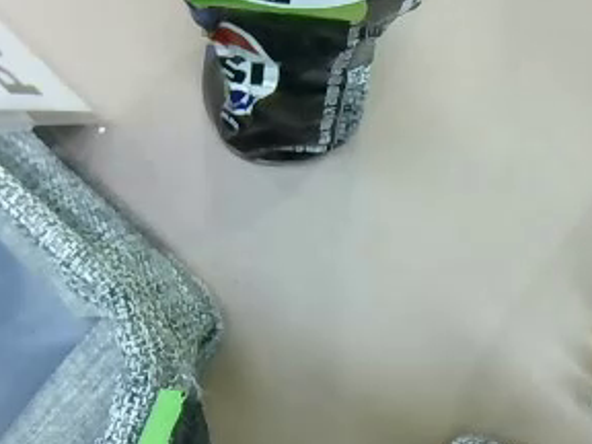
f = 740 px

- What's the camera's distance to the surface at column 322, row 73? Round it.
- 0.18m
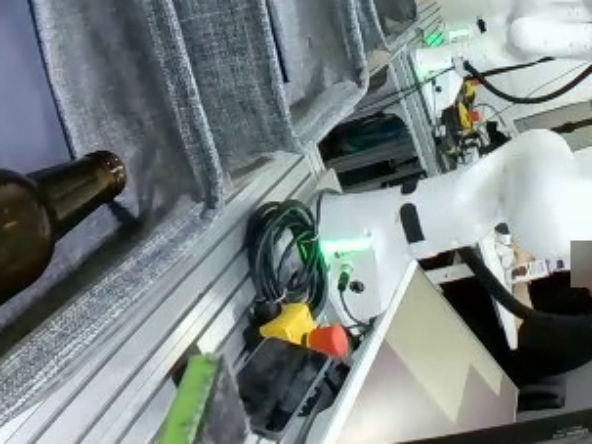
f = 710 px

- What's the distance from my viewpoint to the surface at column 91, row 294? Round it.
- 0.30m
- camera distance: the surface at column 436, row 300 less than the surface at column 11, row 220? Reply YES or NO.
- NO
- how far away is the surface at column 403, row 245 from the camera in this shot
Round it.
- 0.99m
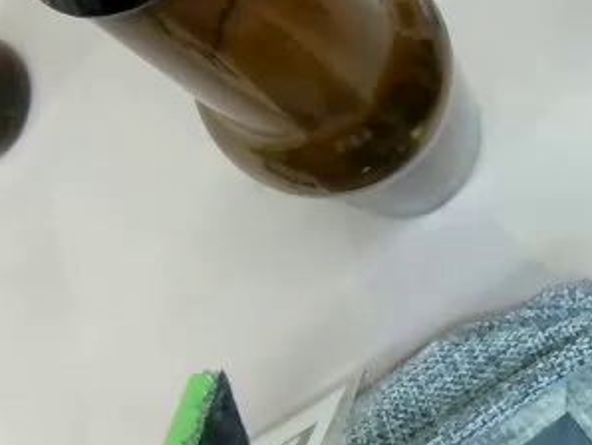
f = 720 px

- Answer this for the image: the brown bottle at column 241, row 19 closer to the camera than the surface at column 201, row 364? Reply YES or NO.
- YES
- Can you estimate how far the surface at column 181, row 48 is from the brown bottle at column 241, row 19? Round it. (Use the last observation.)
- 0.01m
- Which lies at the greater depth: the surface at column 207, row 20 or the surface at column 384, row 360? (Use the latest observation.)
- the surface at column 384, row 360
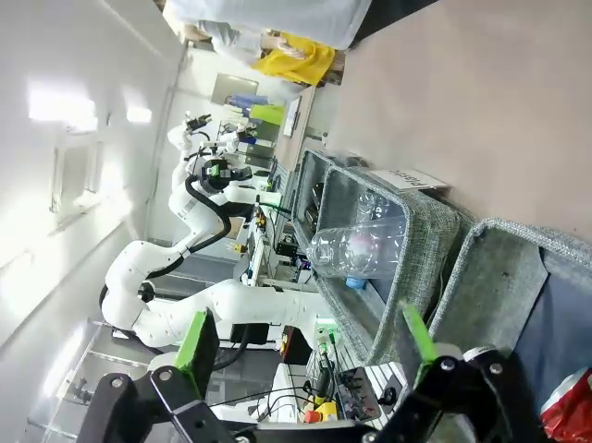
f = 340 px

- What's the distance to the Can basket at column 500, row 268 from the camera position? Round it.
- 0.26m
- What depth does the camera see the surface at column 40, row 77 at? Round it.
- 1.73m
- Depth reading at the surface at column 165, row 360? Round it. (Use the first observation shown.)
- 0.16m
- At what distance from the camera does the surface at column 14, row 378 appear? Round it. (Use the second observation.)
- 0.24m
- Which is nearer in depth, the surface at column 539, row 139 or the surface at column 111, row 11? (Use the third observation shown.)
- the surface at column 111, row 11
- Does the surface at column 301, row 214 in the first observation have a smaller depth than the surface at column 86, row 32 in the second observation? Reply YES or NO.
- YES
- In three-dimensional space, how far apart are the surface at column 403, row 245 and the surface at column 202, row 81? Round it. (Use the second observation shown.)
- 0.59m
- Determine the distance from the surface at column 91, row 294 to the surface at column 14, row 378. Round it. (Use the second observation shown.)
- 0.06m
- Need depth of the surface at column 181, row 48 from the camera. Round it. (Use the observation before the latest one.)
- 0.11m
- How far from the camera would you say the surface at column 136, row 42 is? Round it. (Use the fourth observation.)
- 3.19m
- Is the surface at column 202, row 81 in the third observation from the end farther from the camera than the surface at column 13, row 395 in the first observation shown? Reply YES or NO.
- YES
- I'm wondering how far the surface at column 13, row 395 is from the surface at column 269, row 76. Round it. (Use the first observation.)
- 0.15m
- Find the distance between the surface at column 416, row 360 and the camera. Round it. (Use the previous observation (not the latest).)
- 0.22m
